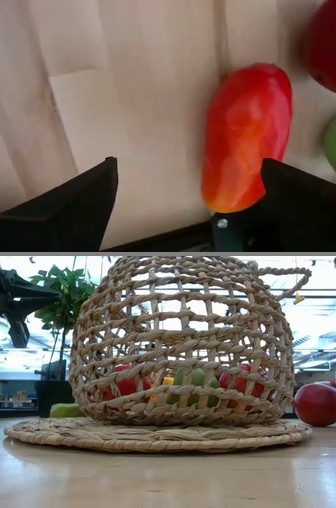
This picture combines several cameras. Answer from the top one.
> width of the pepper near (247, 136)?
roughly 5.9cm
